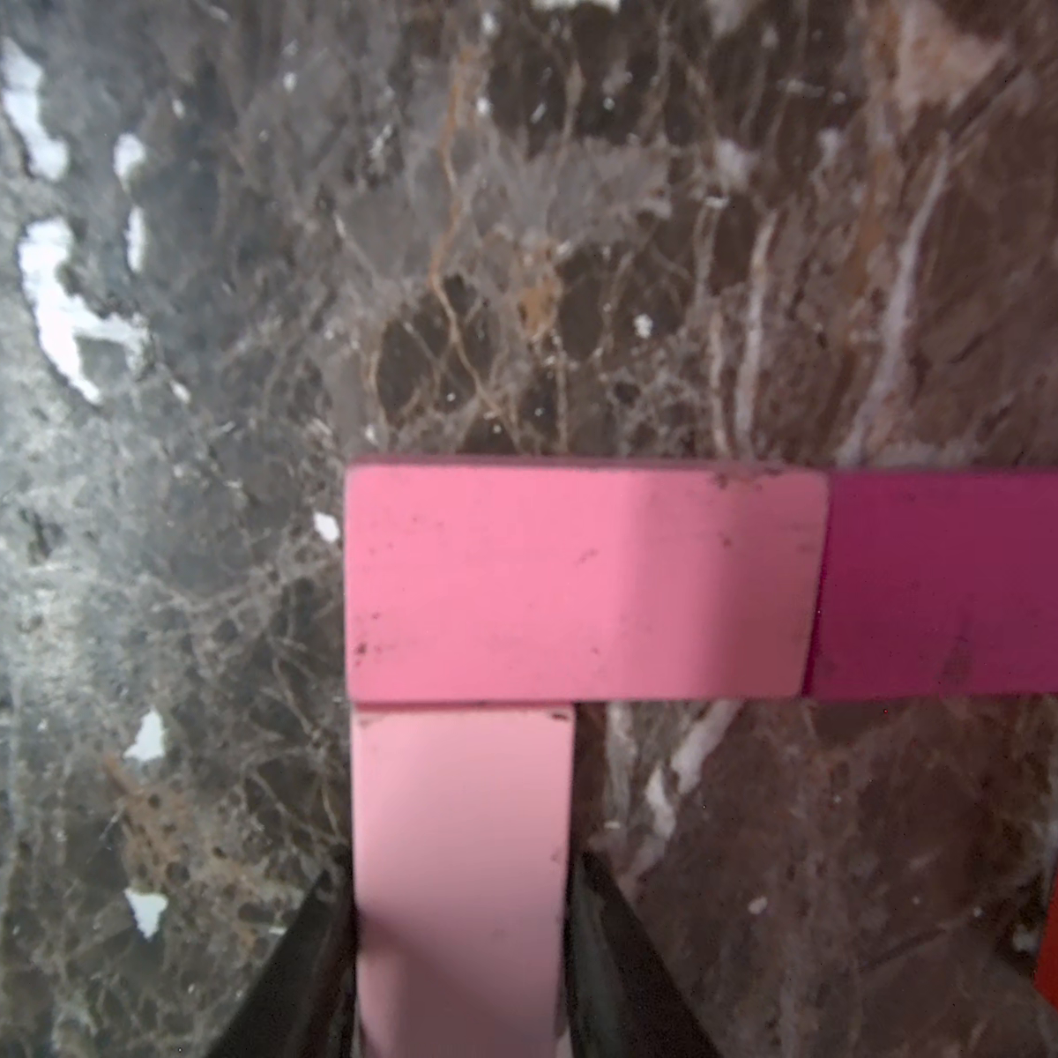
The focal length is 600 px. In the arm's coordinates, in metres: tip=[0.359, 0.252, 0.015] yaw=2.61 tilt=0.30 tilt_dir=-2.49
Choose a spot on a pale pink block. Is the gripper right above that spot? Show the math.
Pale pink block: at (463, 787)
Spot straight below the gripper: (462, 882)
Error right in the picture ≈ -0.001 m
Error up in the picture ≈ 0.023 m
Picture right, in the arm's axes = (cos(yaw), sin(yaw)) = (cos(2.61), sin(2.61)) = (-0.862, 0.507)
Picture up, in the arm's axes = (-sin(yaw), cos(yaw)) = (-0.507, -0.862)
Move = error right × picture right + error up × picture up = -0.001 × (-0.862, 0.507) + 0.023 × (-0.507, -0.862) = (-0.011, -0.020) m
Goal = tip + move = (0.359, 0.252) + (-0.011, -0.020) = (0.348, 0.232) m
Length of the move = √((-0.011)² + (-0.020)²) = 0.023 m
Lined up (within 0.02 m)? 0.023 ≥ 0.02, so no
